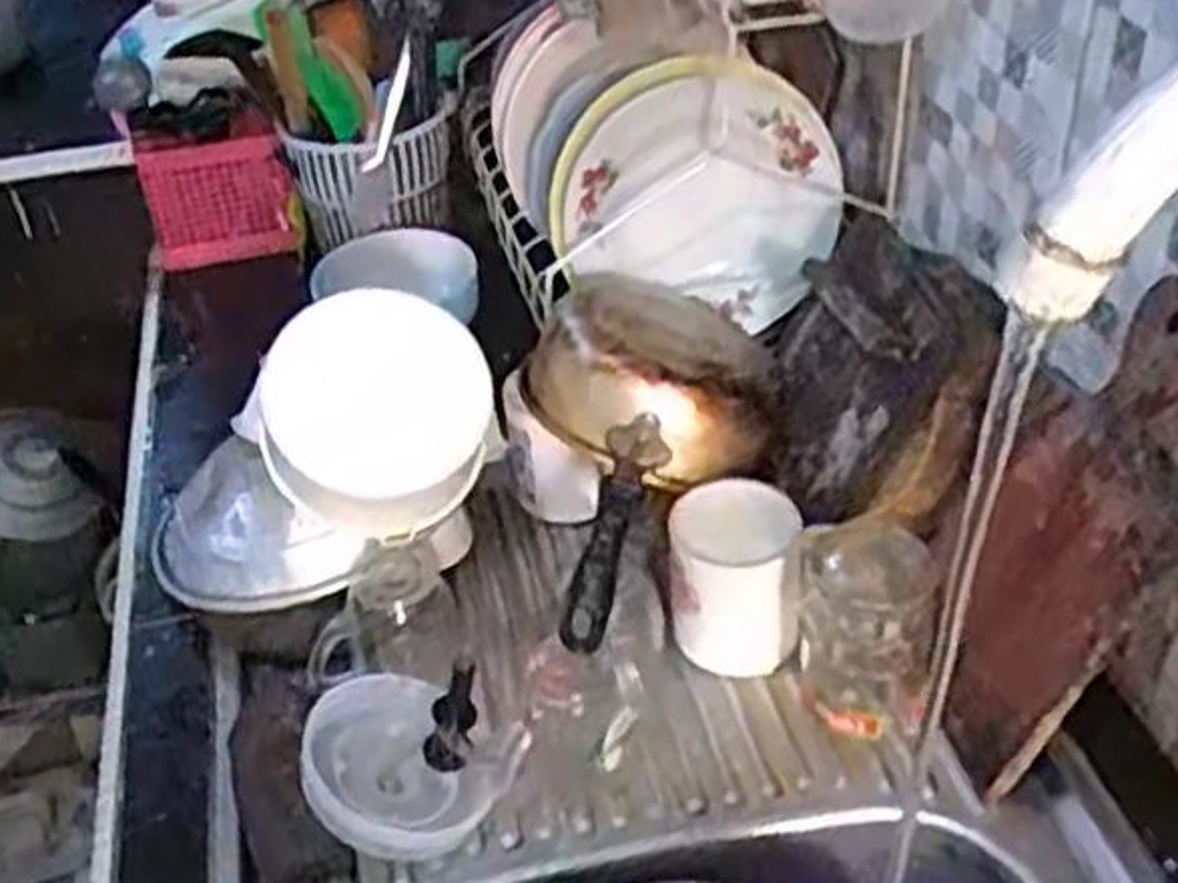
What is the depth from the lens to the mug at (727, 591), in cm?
81.6
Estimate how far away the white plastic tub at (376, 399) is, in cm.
85.6
